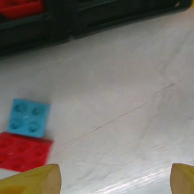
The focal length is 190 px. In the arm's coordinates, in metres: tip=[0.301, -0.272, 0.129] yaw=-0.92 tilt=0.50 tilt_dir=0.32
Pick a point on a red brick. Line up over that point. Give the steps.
Red brick: at (21, 151)
Going straight down, the gripper lands at: (97, 139)
Error right in the image ≈ -0.073 m
Error up in the image ≈ -0.006 m
Image right, in the arm's axes = (cos(yaw), sin(yaw)) = (cos(-0.92), sin(-0.92)) = (0.606, -0.796)
Image up, in the arm's axes = (-sin(yaw), cos(yaw)) = (0.796, 0.606)
Move = error right × image right + error up × image up = -0.073 × (0.606, -0.796) + (-0.006) × (0.796, 0.606) = (-0.049, 0.054) m
New position = tip + move = (0.301, -0.272) + (-0.049, 0.054) = (0.252, -0.218) m
Length of the move = √((-0.049)² + 0.054²) = 0.073 m
Lined up to begin with (within 0.02 m)? 0.073 ≥ 0.02, so no
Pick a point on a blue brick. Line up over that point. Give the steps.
Blue brick: at (28, 118)
Going straight down, the gripper lands at: (97, 139)
Error right in the image ≈ -0.065 m
Error up in the image ≈ 0.025 m
Image right, in the arm's axes = (cos(yaw), sin(yaw)) = (cos(-0.92), sin(-0.92)) = (0.606, -0.796)
Image up, in the arm's axes = (-sin(yaw), cos(yaw)) = (0.796, 0.606)
Move = error right × image right + error up × image up = -0.065 × (0.606, -0.796) + 0.025 × (0.796, 0.606) = (-0.019, 0.067) m
New position = tip + move = (0.301, -0.272) + (-0.019, 0.067) = (0.282, -0.205) m
Length of the move = √((-0.019)² + 0.067²) = 0.070 m
Lined up to begin with (within 0.02 m)? 0.070 ≥ 0.02, so no
